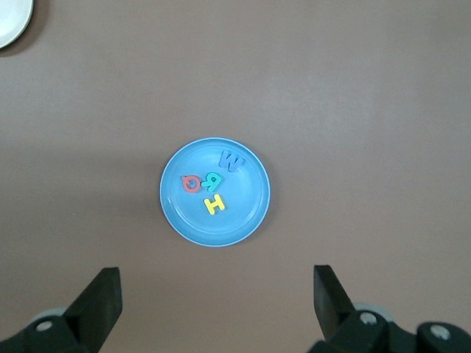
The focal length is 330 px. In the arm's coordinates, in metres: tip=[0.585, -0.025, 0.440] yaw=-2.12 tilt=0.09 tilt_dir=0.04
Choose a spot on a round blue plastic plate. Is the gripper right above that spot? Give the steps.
Round blue plastic plate: at (214, 181)
Spot straight below the gripper: (243, 173)
Gap right in the picture ≈ -0.053 m
Gap up in the picture ≈ -0.016 m
Picture right, in the arm's axes = (cos(yaw), sin(yaw)) = (cos(-2.12), sin(-2.12)) = (-0.522, -0.853)
Picture up, in the arm's axes = (-sin(yaw), cos(yaw)) = (0.853, -0.522)
Move = gap right × picture right + gap up × picture up = -0.053 × (-0.522, -0.853) + (-0.016) × (0.853, -0.522) = (0.014, 0.054) m
Target = tip + move = (0.585, -0.025) + (0.014, 0.054) = (0.599, 0.029) m
Distance to move = √(0.014² + 0.054²) = 0.056 m
Lined up (within 0.02 m)? 0.056 ≥ 0.02, so no
